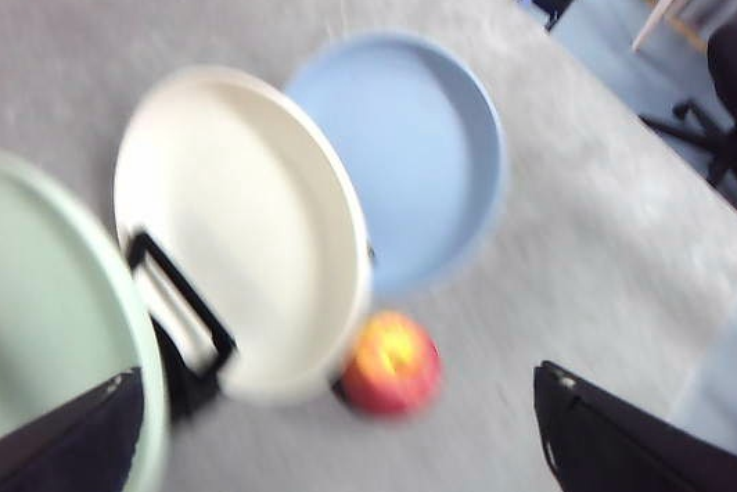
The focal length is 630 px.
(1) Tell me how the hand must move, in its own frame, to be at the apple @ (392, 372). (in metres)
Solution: right by 0.037 metres; down by 0.159 metres; forward by 0.273 metres
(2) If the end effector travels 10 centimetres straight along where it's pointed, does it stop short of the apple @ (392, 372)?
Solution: yes
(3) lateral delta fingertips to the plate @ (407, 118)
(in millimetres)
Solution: right by 53 millimetres
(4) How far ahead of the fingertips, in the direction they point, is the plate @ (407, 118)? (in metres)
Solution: 0.387 metres
